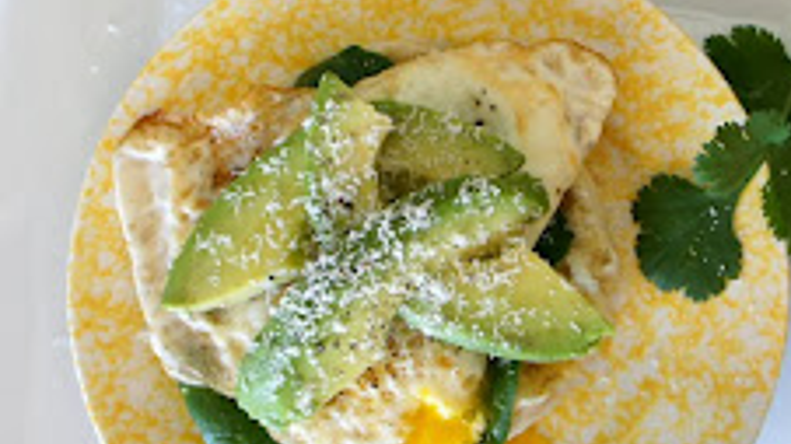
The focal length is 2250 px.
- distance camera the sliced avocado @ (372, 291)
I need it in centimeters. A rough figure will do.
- 49 cm.
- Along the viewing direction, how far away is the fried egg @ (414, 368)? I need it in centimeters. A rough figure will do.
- 50 cm.
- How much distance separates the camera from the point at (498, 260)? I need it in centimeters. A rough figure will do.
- 49 cm.
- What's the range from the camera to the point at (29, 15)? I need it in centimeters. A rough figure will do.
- 55 cm.
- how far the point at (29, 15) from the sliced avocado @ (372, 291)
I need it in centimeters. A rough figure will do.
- 12 cm.
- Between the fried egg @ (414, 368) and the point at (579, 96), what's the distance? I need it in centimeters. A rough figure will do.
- 7 cm.
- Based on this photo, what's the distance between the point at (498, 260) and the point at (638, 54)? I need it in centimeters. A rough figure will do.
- 7 cm.
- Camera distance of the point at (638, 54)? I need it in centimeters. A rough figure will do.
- 54 cm.
